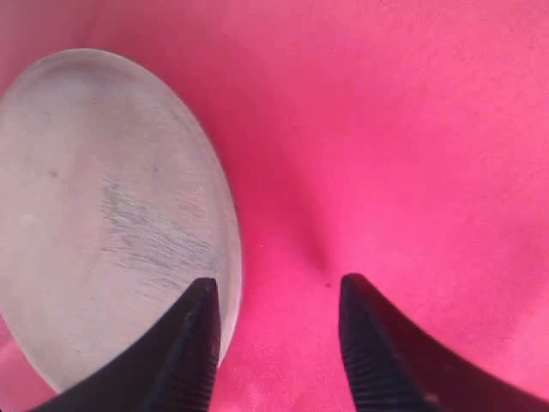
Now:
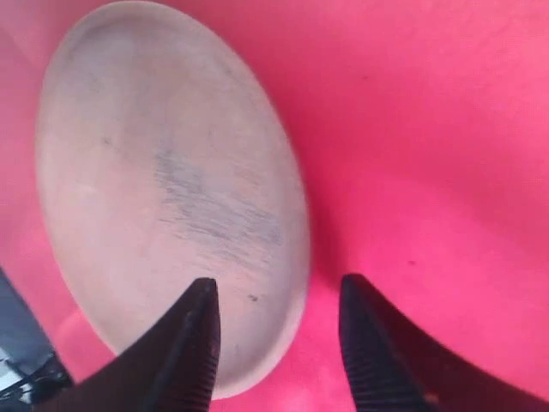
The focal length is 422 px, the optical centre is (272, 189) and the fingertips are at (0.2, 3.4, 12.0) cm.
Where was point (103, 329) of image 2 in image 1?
[36, 359]
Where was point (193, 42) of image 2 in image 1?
[146, 90]
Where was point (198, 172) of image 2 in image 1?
[143, 205]
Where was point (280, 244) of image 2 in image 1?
[217, 271]
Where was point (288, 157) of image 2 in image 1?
[226, 194]
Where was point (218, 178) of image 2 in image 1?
[161, 210]
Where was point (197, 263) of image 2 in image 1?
[137, 290]
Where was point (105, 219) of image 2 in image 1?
[48, 248]
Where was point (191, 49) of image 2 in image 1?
[143, 95]
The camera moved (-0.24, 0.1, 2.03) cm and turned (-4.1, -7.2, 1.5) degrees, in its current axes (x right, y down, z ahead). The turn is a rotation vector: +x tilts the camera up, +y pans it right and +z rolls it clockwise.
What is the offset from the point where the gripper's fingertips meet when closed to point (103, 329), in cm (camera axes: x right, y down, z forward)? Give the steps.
Match in image 1: (36, 359)
Lens distortion: small, but the parallax is too slight for a reliable depth
Estimated depth ~ 20.3 cm
Right of the camera = (x - centre x) * depth / focal length = (103 - 272) * 20.3 / 422 = -8.1 cm
Down from the camera = (y - centre y) * depth / focal length = (329 - 189) * 20.3 / 422 = 6.7 cm
Offset = (right, down, depth) - fingertips = (-8.1, 6.7, 20.3) - (0.2, 3.4, 12.0) = (-8.3, 3.3, 8.3) cm
Would closing now pinch that exact spot? no
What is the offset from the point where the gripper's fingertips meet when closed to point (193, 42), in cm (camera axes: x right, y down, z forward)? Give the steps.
Match in image 1: (146, 90)
Lens distortion: small
Corrected for the turn = (146, 90) rotated by (4.1, 7.2, -1.5) degrees = (197, 64)
Disparity in y = 64 - 42 = 22 px
Pixels from centre = 64 - 189 = -125 px
Depth = (focal length * move down - pixels from centre * move ahead) / disparity = (422 * 0.1 - (-125) * 2.03) / 22 = (42.2 - (-253.75)) / 22 = 295.95 / 22 = 13.5 cm
Right of the camera = (x - centre x) * depth / focal length = (193 - 272) * 13.5 / 422 = -2.5 cm
Down from the camera = (y - centre y) * depth / focal length = (42 - 189) * 13.5 / 422 = -4.7 cm
Offset = (right, down, depth) - fingertips = (-2.5, -4.7, 13.5) - (0.2, 3.4, 12.0) = (-2.7, -8.1, 1.5) cm
Would closing now pinch that exact spot? no
